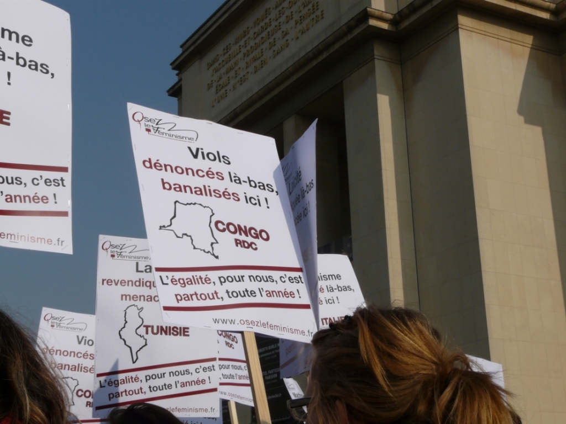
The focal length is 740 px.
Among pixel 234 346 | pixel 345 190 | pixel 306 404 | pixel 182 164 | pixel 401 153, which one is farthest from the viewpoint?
pixel 345 190

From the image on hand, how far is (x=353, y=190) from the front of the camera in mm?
19297

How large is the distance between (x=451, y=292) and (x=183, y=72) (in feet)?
55.5

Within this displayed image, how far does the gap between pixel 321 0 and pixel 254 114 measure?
4255mm

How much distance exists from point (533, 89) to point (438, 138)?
2957 millimetres

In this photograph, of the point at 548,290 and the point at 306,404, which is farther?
the point at 548,290

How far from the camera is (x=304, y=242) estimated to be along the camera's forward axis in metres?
4.74

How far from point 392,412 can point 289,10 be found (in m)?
22.5

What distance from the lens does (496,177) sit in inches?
680

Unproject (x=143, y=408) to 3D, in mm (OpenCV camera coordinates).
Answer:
(-550, 778, 2912)

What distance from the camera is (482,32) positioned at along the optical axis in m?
18.5

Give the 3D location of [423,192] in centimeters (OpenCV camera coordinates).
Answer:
(350, -48, 1836)

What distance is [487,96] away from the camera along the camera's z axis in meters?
18.0

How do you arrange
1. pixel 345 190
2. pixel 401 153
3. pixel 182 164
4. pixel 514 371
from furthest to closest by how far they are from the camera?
pixel 345 190 → pixel 401 153 → pixel 514 371 → pixel 182 164

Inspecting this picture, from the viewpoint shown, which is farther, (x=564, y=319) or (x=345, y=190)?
(x=345, y=190)

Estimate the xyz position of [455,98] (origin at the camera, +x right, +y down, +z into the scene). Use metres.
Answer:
(4.18, -2.75, 17.80)

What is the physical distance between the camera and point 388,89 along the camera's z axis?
64.1 ft

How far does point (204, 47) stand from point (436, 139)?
486 inches

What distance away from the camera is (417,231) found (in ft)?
59.8

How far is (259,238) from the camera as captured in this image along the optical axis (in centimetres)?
450

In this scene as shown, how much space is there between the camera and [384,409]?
175 centimetres

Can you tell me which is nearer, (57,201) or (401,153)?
(57,201)

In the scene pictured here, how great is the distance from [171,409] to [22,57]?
11.3ft
